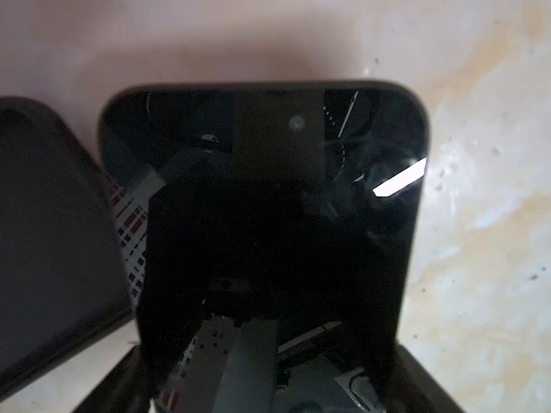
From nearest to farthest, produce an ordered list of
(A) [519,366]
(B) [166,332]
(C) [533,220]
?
(B) [166,332]
(C) [533,220]
(A) [519,366]

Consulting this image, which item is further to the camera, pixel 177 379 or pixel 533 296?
pixel 533 296

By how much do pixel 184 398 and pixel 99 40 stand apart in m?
0.09

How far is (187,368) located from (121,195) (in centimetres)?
4.6

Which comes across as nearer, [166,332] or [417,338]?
[166,332]

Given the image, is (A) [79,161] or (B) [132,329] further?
(B) [132,329]

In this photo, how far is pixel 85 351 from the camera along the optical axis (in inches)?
4.53

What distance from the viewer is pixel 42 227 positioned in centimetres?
9.5

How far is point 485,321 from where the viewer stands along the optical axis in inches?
4.55

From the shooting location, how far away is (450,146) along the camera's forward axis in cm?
9.3

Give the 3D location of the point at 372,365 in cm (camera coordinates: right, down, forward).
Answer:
(2.5, 3.8, 8.1)

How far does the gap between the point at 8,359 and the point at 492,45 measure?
18.9 centimetres

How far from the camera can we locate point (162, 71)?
8.3cm

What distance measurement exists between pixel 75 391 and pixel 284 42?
0.14 meters

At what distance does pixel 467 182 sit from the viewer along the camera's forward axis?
0.10m

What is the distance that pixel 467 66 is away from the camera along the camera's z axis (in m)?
0.09

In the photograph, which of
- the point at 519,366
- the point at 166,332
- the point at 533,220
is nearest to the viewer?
the point at 166,332

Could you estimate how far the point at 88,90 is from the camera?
8.4 centimetres

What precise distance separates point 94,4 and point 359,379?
0.12m

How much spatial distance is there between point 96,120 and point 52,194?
0.03 meters

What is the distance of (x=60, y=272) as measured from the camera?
101 millimetres

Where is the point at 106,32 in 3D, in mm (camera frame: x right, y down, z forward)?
(-46, -45, 79)

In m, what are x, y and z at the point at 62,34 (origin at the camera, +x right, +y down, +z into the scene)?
(-0.058, -0.044, 0.079)
